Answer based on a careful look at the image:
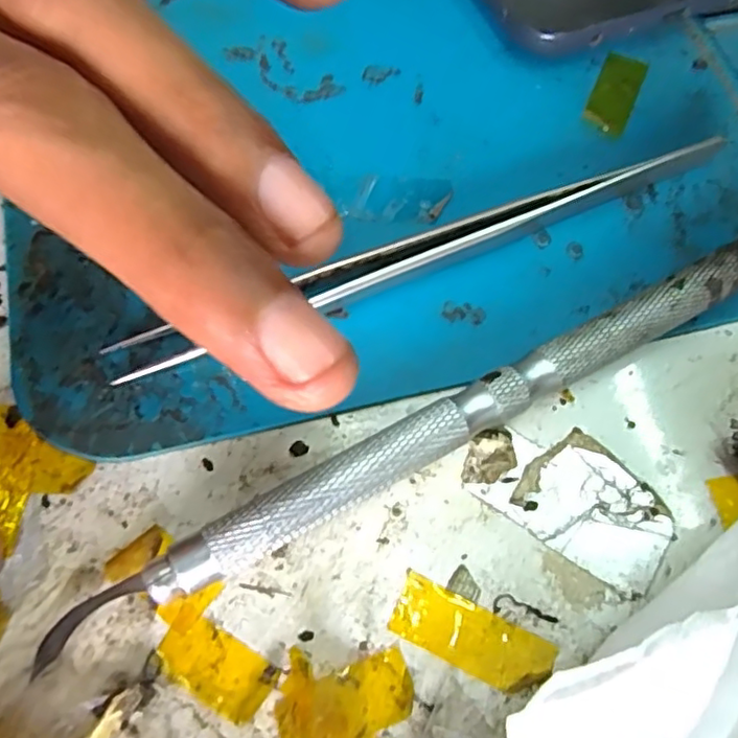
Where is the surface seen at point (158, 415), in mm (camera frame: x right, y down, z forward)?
(-38, 8, 114)

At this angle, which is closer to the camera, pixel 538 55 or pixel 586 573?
pixel 586 573

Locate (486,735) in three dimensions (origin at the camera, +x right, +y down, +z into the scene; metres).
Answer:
(0.018, 0.056, 0.097)

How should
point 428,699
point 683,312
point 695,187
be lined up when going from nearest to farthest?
point 428,699 → point 683,312 → point 695,187

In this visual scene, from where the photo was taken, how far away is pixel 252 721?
96mm

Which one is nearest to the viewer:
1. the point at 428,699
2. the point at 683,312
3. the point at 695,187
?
the point at 428,699

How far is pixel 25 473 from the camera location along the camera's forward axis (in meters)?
0.11

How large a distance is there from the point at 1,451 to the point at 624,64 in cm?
16.0

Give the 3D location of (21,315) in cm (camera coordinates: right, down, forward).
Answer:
(-6.7, -1.0, 12.2)

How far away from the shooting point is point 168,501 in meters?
0.11

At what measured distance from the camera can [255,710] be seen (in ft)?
0.32

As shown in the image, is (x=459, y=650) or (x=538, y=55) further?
(x=538, y=55)

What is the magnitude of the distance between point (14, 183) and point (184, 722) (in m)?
0.08

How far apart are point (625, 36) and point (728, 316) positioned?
73 millimetres

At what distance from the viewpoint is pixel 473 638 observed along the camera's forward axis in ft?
0.34

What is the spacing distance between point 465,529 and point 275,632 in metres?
0.04

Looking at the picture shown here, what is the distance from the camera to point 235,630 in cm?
10.1

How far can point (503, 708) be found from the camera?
9.9cm

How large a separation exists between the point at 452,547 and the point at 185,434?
1.98 inches

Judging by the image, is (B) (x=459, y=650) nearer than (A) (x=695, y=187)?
Yes

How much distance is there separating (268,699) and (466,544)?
4.0 cm

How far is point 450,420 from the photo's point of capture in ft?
0.36

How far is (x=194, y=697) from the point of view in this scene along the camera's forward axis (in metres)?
0.10
